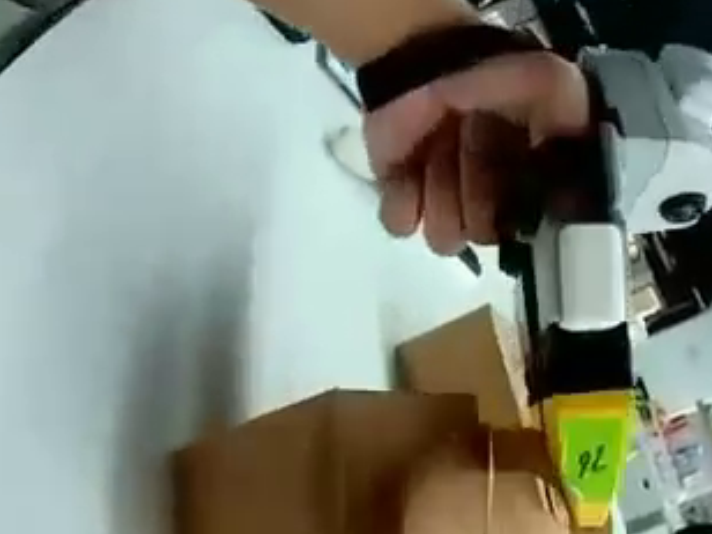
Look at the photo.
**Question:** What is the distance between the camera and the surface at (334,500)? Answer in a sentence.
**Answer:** The surface at (334,500) sits about 0.126 m away.

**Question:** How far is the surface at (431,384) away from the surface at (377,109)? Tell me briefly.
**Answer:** Somewhere around 0.204 m.

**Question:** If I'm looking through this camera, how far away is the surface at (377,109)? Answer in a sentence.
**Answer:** I'd say 0.213 m.

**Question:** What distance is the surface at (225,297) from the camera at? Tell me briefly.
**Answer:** Estimated at 0.246 m.

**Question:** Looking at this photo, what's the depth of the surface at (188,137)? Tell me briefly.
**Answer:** 0.273 m or so.

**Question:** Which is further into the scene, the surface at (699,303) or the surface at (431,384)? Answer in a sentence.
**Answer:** My answer is the surface at (699,303).

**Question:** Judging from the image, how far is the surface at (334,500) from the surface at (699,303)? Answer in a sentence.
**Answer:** The distance is about 5.243 m.

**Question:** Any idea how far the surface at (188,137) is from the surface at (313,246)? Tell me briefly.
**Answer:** About 0.118 m, straight-line.

